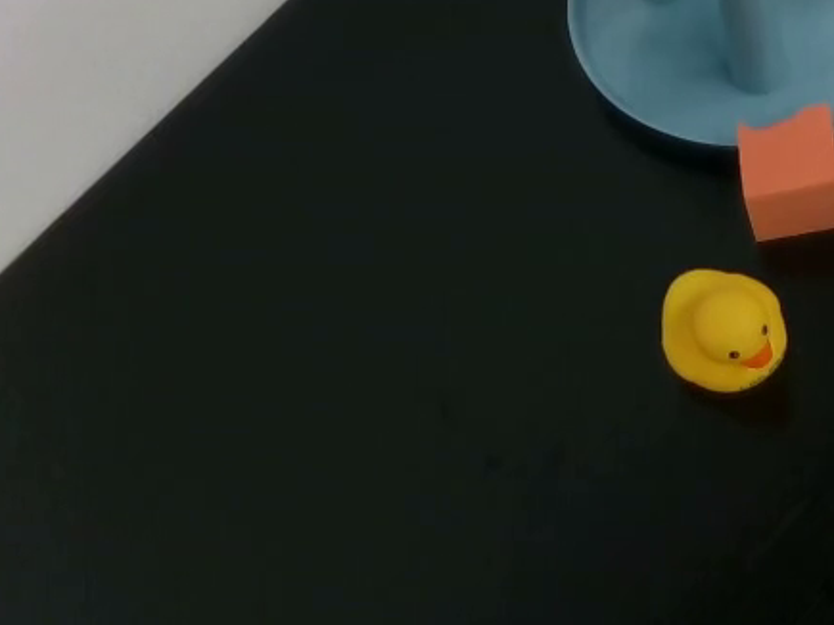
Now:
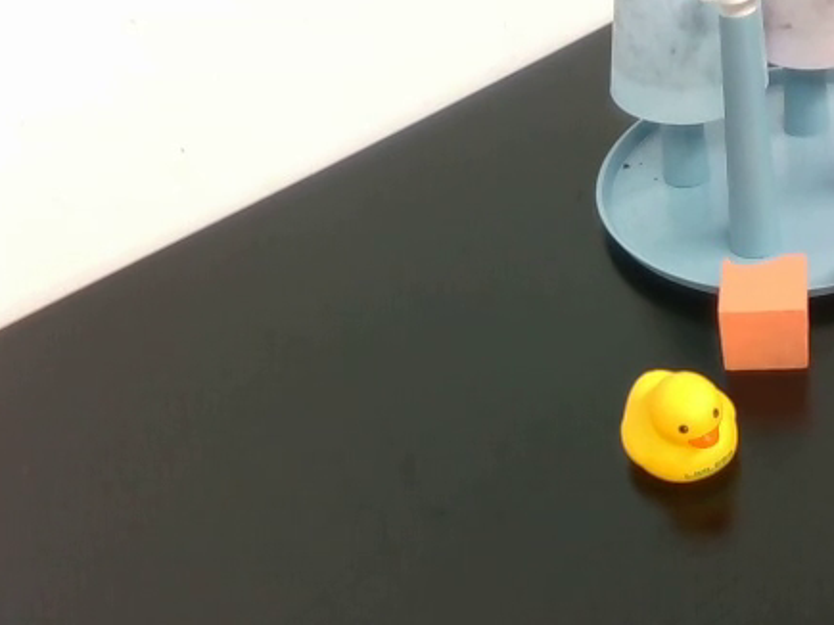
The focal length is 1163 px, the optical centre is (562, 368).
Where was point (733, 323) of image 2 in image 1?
[761, 204]
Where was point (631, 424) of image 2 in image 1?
[673, 342]
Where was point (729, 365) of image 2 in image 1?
[760, 236]
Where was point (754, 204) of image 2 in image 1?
[756, 36]
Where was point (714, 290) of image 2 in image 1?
[730, 153]
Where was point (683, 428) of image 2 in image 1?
[733, 354]
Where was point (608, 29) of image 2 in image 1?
out of view
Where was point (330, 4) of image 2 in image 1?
out of view
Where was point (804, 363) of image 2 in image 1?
out of view
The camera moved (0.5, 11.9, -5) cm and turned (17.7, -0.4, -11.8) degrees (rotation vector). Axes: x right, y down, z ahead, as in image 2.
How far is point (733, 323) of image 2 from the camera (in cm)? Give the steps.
Match in image 1: (761, 204)
Lens distortion: small
Corrected for the turn = (761, 204) rotated by (-17.7, 0.4, 11.8) degrees = (764, 610)
Shift in y = 610 - 323 = 287 px
Pixels from centre = 610 - 368 = 242 px
Depth = (focal length * move down - pixels from centre * move ahead) / shift = (1163 * 11.9 - 242 * (-5)) / 287 = (13839.7 - (-1210)) / 287 = 15049.7 / 287 = 52.4 cm
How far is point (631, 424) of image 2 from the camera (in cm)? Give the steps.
Match in image 1: (673, 342)
Lens distortion: small
Corrected for the turn = (673, 342) rotated by (-17.7, 0.4, 11.8) degrees = (651, 734)
Shift in y = 734 - 424 = 310 px
Pixels from centre = 734 - 368 = 366 px
Depth = (focal length * move down - pixels from centre * move ahead) / shift = (1163 * 11.9 - 366 * (-5)) / 310 = (13839.7 - (-1830)) / 310 = 15669.7 / 310 = 50.5 cm
